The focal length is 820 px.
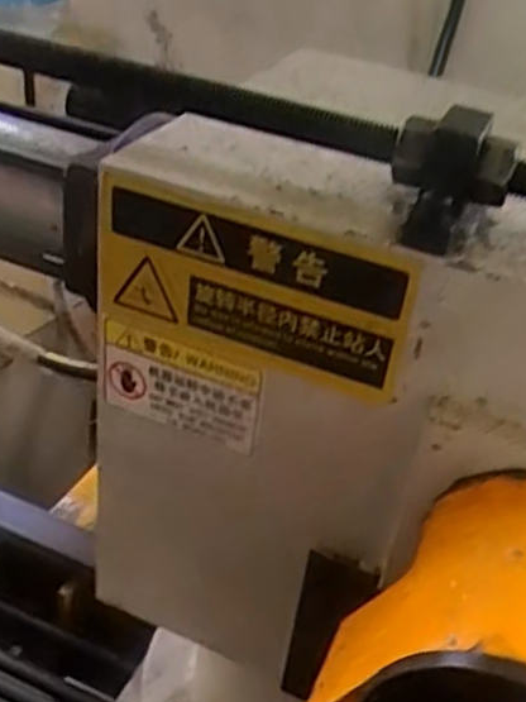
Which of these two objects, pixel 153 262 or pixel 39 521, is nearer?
pixel 153 262

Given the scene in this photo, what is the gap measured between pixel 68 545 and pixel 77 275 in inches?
25.59

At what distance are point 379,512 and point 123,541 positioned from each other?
0.698 feet

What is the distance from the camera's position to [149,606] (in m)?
0.646

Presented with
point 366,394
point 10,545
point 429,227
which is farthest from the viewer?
point 10,545

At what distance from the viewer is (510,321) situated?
42.8cm

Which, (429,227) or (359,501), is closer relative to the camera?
(429,227)

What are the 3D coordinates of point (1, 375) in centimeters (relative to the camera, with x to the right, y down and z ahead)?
(-46.0, 4.2, 145.9)

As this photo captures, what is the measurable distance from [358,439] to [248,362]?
0.083m

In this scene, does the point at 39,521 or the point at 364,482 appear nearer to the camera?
the point at 364,482

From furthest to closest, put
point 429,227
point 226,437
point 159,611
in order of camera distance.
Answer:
point 159,611, point 226,437, point 429,227

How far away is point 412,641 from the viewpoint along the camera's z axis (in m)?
0.379

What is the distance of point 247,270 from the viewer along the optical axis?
18.95 inches

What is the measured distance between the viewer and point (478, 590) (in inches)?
15.21

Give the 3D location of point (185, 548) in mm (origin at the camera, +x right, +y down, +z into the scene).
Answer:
(-57, 145, 610)

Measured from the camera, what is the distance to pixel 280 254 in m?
0.466

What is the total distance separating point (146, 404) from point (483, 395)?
0.764ft

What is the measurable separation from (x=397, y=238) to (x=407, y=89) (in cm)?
30.8

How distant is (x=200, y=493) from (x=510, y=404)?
0.238m

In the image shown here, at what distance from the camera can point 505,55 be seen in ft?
4.667

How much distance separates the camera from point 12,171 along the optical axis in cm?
57.3

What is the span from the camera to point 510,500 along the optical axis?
432mm

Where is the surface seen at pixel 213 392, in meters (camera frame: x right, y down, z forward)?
(-0.033, 0.027, 0.539)
